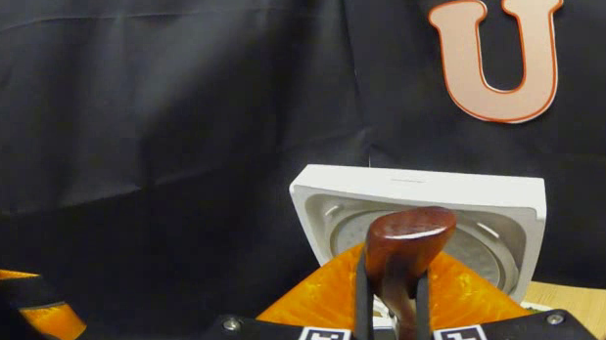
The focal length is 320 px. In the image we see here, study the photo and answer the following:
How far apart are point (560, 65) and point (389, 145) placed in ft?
1.85

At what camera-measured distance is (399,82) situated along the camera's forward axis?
804mm

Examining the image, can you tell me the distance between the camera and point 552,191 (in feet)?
1.68

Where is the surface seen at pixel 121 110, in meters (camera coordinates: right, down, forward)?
(-0.362, -0.101, 0.533)

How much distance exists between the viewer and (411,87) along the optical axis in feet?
2.56

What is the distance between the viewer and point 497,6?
18.45 inches

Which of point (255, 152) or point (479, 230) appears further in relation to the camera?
point (255, 152)

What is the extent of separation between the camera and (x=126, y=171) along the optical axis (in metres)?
0.56

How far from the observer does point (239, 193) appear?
72.9cm

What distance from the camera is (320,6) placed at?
806 mm

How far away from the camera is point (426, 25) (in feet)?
2.16

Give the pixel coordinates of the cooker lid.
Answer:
(417, 188)

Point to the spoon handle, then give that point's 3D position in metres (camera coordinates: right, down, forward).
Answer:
[400,260], at (0.031, 0.037, 0.102)

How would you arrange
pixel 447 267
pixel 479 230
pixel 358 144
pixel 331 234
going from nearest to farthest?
pixel 447 267
pixel 479 230
pixel 331 234
pixel 358 144

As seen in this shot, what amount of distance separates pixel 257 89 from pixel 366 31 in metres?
0.39

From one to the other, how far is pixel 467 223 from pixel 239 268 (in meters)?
0.65

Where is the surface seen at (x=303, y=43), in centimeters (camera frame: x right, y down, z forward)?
(-1.0, -38.3, 79.0)

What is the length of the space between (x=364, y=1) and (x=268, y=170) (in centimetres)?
61.4

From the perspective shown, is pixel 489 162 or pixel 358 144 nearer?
pixel 489 162
